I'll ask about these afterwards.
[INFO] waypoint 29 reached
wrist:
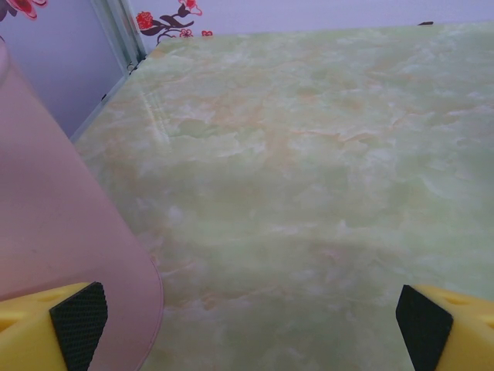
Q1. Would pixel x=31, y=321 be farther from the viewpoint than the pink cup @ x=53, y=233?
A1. No.

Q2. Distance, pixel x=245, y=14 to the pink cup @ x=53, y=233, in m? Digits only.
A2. 0.397

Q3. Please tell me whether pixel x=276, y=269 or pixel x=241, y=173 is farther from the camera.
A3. pixel x=241, y=173

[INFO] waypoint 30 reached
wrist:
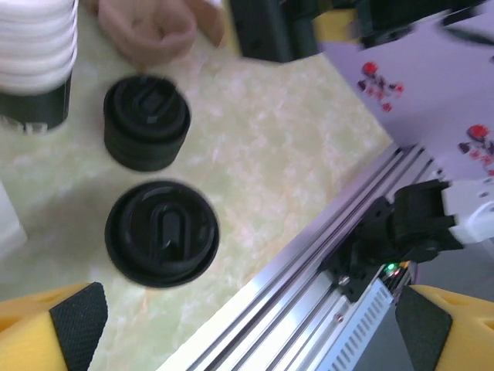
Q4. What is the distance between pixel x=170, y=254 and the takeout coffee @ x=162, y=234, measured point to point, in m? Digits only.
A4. 0.016

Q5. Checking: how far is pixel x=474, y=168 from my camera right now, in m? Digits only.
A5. 0.613

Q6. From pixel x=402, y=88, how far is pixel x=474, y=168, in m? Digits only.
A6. 0.218

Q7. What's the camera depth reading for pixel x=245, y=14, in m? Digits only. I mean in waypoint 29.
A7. 0.403

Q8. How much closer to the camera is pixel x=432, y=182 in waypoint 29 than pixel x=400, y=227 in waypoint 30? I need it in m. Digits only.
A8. 0.161

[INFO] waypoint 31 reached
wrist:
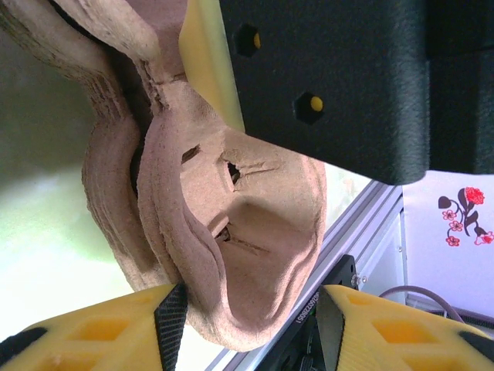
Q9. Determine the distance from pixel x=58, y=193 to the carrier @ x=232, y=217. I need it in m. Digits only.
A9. 0.085

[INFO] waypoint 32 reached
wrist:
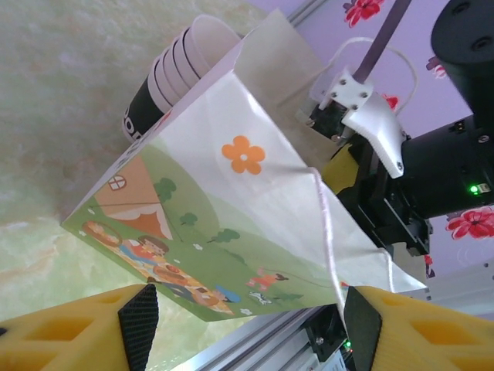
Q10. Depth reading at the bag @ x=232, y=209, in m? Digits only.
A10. 0.195

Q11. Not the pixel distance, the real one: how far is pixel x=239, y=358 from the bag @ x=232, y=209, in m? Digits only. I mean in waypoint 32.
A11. 0.302

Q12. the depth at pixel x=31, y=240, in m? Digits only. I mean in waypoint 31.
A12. 0.134

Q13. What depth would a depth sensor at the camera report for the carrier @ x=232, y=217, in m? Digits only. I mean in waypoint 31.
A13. 0.167

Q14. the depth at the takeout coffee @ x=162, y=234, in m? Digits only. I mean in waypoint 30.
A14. 0.224

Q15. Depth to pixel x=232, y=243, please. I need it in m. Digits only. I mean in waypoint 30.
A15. 0.381

